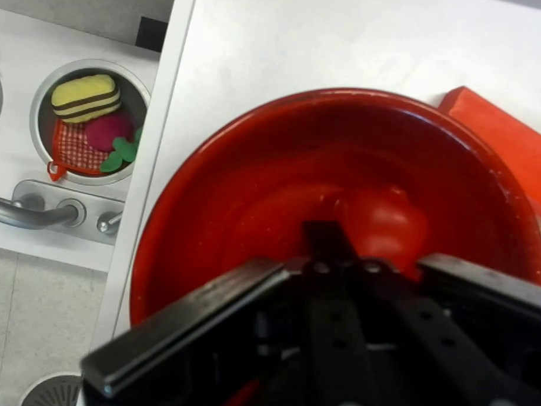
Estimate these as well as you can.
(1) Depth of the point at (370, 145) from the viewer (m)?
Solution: ~0.181 meters
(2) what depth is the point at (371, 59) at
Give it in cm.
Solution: ~22.0 centimeters
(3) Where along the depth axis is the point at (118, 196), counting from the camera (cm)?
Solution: ~58.6 centimeters
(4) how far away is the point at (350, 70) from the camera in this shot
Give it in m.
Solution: ~0.219 meters
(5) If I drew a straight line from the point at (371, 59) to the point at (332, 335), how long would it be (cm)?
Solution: ~16.8 centimeters
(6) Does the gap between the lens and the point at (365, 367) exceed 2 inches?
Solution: yes
